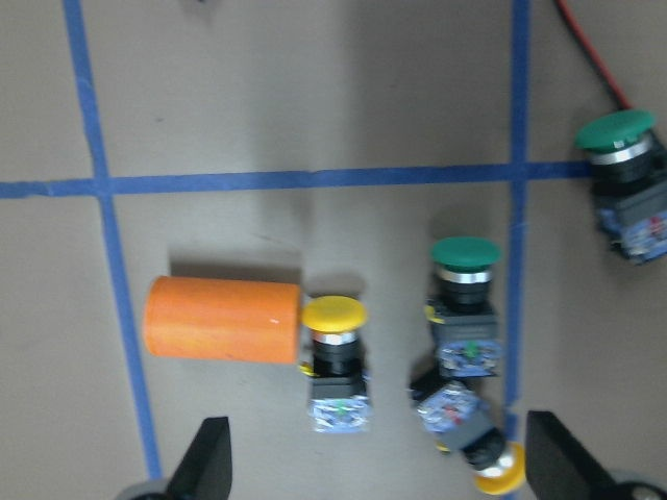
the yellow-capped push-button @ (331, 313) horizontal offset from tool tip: Left: 16 millimeters.
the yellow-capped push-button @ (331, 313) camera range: 276 millimeters.
